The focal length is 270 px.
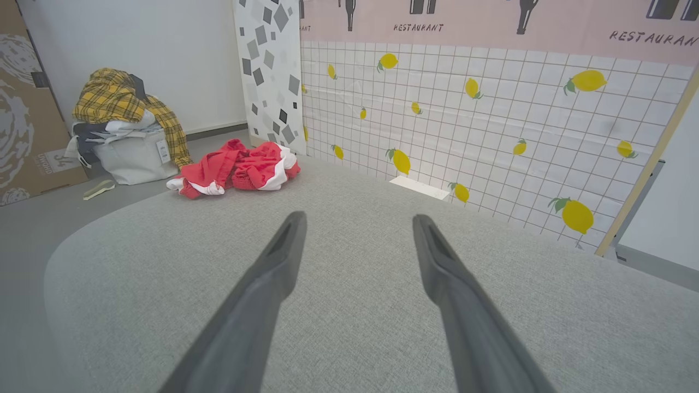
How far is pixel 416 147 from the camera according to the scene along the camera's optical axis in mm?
997

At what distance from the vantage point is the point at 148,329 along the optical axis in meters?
0.261

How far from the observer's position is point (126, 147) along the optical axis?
3.905 ft

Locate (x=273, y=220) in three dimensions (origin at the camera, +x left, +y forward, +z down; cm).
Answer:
(11.3, 39.8, 3.7)

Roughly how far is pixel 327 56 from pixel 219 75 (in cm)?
108.7

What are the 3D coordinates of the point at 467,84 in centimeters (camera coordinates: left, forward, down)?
(-35.4, 81.3, -33.3)

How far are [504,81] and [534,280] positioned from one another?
0.649 metres

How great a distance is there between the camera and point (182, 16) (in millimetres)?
1525

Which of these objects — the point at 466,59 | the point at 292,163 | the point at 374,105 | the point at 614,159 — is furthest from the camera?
the point at 374,105

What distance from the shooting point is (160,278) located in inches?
12.23

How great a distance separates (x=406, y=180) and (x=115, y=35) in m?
1.662

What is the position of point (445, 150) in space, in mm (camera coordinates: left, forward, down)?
(-327, 932, -152)

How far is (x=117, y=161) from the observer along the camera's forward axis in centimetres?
121.9

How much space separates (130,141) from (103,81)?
0.891 ft

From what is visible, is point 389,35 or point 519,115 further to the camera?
point 389,35

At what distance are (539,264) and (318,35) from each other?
111.7cm

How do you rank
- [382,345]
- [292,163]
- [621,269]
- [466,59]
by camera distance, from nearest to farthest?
[382,345] → [621,269] → [292,163] → [466,59]

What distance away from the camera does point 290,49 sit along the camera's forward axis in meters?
1.215

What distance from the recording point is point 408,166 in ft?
3.443

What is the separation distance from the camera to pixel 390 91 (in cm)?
98.5

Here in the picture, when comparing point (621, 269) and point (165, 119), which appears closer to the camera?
point (621, 269)

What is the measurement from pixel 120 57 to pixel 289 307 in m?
1.836

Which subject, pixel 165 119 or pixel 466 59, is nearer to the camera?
pixel 466 59
